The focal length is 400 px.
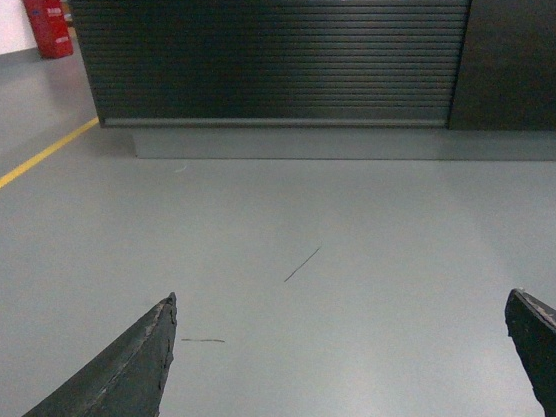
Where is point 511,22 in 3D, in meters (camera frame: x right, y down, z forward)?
(0.762, -0.609, 1.277)

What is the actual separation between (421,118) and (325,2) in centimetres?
53.0

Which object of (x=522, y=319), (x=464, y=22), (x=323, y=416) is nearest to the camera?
(x=522, y=319)

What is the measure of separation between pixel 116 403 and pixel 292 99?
4.832 feet

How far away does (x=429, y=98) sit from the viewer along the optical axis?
1431 mm

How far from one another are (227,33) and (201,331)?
101.0 cm

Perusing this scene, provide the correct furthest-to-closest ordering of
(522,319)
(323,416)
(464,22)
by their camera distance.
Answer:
(464,22), (323,416), (522,319)

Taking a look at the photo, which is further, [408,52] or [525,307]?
[408,52]

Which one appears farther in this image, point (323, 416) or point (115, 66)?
point (115, 66)

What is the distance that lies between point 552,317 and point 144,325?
8.8 centimetres

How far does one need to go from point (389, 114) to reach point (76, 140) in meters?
1.43

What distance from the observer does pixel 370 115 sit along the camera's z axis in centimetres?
147.9

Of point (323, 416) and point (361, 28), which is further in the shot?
point (361, 28)

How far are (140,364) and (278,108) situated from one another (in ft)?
4.83

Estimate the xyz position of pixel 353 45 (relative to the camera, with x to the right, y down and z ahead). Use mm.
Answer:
(259, -559, 1369)

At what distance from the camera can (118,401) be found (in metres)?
0.07

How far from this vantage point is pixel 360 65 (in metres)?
1.40

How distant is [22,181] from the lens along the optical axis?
154.6cm

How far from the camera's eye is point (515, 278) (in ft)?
3.18

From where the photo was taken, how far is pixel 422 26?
1.32 m

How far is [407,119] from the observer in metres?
1.48

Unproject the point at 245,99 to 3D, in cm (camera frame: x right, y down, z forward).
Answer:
(-11.8, -40.2, 149.4)

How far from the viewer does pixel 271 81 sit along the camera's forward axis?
1.45m
